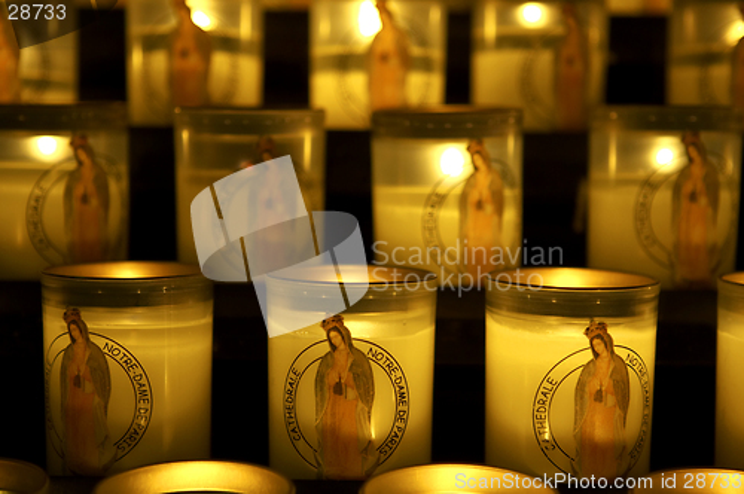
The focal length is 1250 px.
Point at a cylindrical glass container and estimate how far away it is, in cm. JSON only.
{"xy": [125, 365], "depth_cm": 44.7}
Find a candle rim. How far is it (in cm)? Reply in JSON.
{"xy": [572, 286], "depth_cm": 48.0}
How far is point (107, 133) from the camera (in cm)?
51.6
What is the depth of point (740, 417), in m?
0.454
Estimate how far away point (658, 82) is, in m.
0.631
